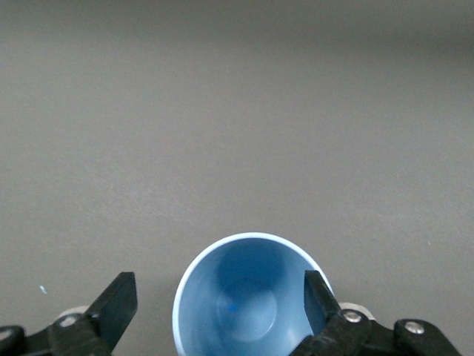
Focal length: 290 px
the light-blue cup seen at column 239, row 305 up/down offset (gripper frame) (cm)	down 4.1
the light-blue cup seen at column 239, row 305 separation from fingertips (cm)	7.1
